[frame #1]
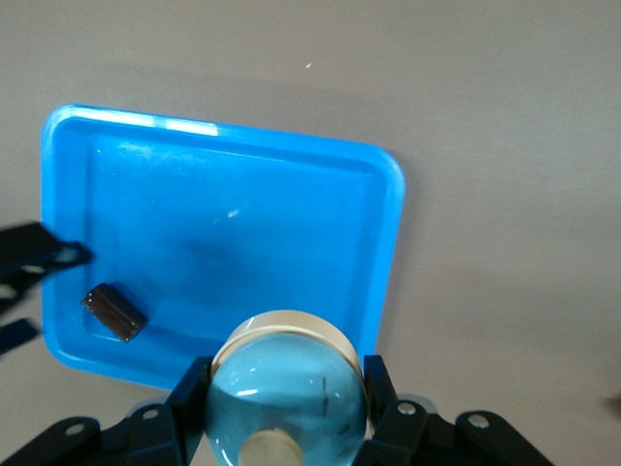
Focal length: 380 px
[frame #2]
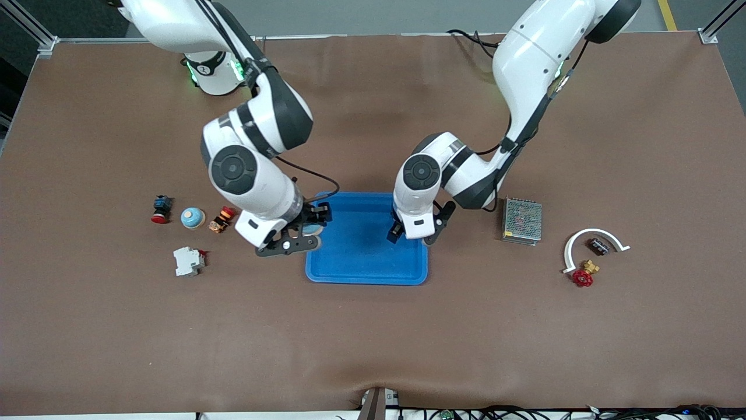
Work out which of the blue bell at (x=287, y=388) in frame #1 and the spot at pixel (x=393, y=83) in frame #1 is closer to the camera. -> The blue bell at (x=287, y=388) in frame #1.
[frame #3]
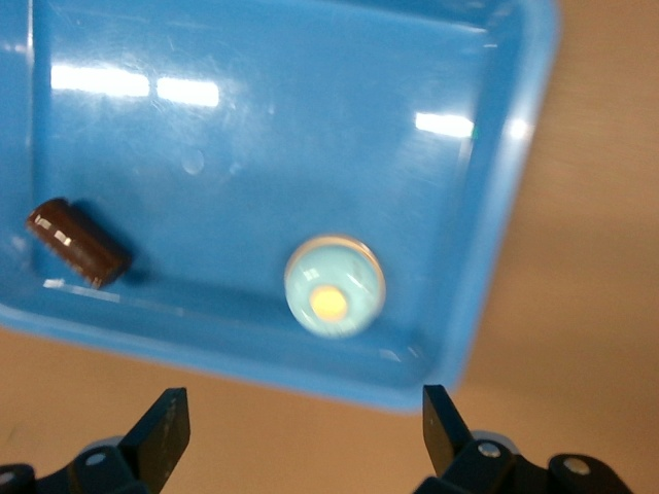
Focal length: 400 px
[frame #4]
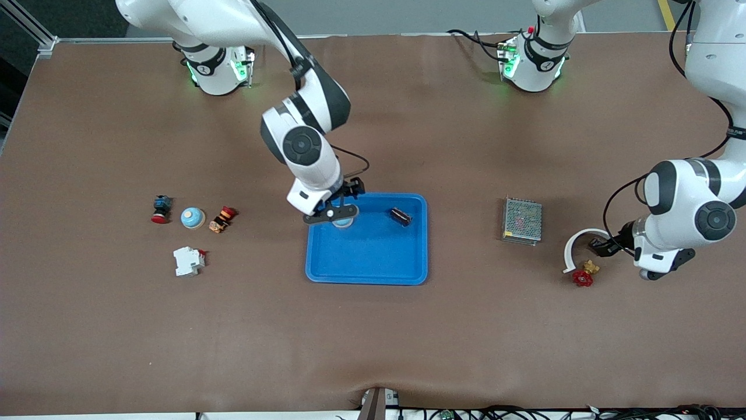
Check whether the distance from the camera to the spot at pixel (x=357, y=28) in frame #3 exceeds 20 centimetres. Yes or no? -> Yes.
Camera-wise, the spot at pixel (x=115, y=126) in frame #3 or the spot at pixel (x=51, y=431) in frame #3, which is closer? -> The spot at pixel (x=115, y=126) in frame #3.
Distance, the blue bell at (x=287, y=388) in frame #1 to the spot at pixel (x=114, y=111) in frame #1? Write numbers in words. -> Thirty-one centimetres.
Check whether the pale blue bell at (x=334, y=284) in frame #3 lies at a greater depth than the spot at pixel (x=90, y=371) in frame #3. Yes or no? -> No.
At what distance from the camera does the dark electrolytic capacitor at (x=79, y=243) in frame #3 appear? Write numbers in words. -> Twenty-six centimetres.
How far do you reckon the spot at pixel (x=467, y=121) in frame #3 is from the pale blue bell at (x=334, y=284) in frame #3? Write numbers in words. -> Thirteen centimetres.
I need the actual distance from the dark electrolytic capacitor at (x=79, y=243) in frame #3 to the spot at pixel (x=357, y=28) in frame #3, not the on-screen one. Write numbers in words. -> Twenty-two centimetres.
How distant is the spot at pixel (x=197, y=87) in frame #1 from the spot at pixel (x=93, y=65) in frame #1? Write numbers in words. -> Eleven centimetres.
